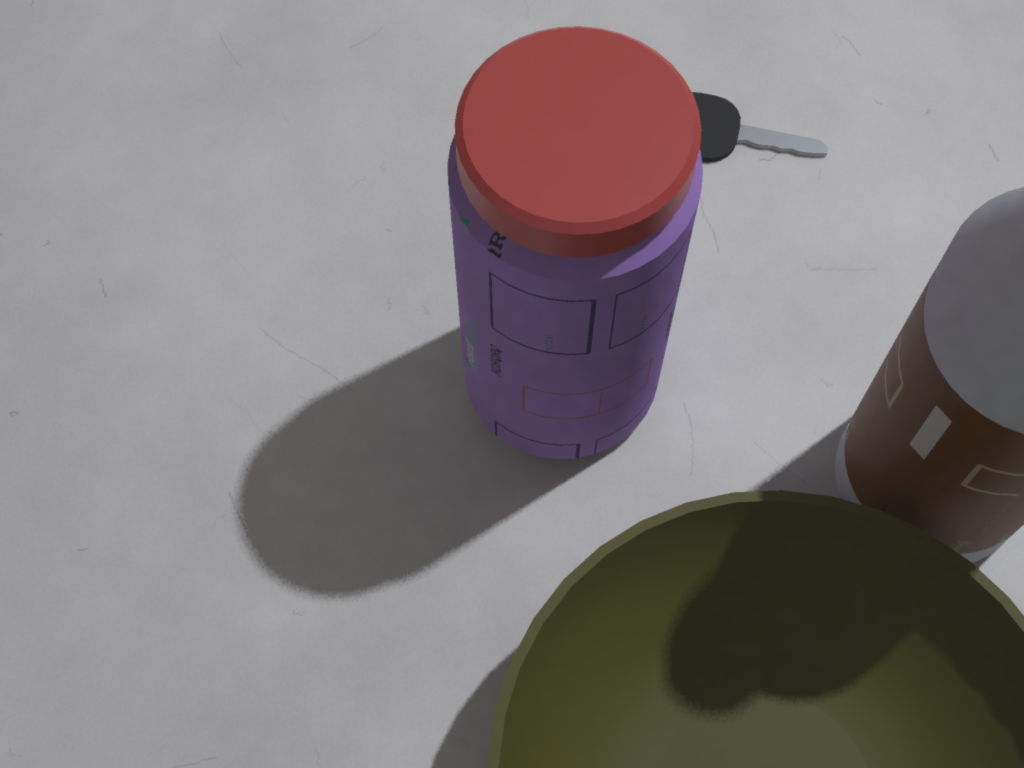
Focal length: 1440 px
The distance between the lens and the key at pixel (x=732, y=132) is fifty-one centimetres.
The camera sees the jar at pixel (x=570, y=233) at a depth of thirty-three centimetres.
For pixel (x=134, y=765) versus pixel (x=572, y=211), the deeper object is pixel (x=134, y=765).
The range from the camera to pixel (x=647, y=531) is forty centimetres.
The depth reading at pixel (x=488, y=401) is forty-four centimetres.
